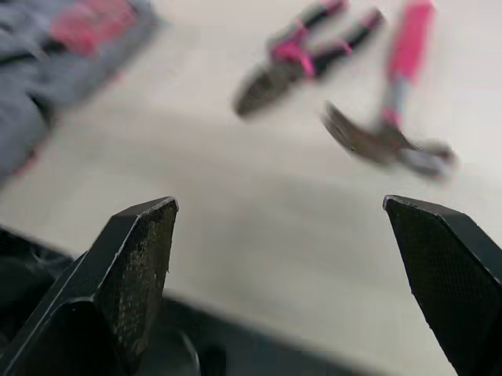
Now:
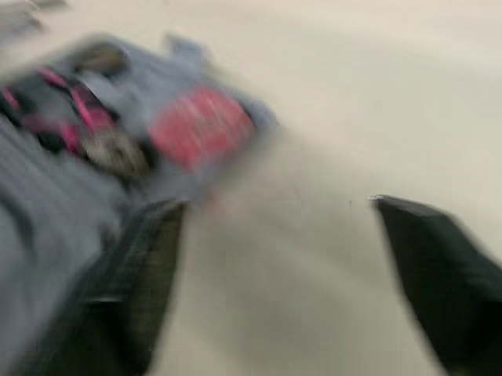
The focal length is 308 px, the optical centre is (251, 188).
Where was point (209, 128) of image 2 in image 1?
[104, 21]
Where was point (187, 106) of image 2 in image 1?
[81, 9]
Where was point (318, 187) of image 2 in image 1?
[199, 51]
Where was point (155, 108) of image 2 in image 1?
[51, 14]
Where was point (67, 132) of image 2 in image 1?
out of view
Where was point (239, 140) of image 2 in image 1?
[130, 25]
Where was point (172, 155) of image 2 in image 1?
[76, 44]
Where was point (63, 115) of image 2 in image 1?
out of view
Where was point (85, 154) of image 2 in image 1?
out of view
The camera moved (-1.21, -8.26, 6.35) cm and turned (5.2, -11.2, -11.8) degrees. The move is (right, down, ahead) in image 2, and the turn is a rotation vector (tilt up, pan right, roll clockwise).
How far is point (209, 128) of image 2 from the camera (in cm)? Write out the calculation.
In image 1: (104, 21)
Lens distortion: small
With the camera's turn undone = (104, 21) rotated by (-5.2, 11.2, 11.8) degrees = (207, 46)
Parallax in y = 46 - 128 = -82 px
Pixels from centre = 46 - 188 = -142 px
Depth = (focal length × move down - pixels from centre × move ahead) / parallax = (308 × (-8.26) - (-142) × 6.35) / (-82) = (-2544.08 - (-901.7)) / (-82) = -1642.38 / (-82) = 20.0 cm
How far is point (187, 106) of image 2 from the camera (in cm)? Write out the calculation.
In image 1: (81, 9)
Lens distortion: small
With the camera's turn undone = (81, 9) rotated by (-5.2, 11.2, 11.8) degrees = (190, 34)
Parallax in y = 34 - 106 = -72 px
Pixels from centre = 34 - 188 = -154 px
Depth = (focal length × move down - pixels from centre × move ahead) / parallax = (308 × (-8.26) - (-154) × 6.35) / (-72) = (-2544.08 - (-977.9)) / (-72) = -1566.18 / (-72) = 21.8 cm
